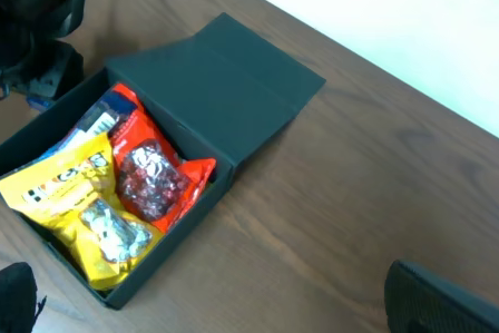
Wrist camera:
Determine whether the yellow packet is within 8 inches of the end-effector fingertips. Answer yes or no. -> No
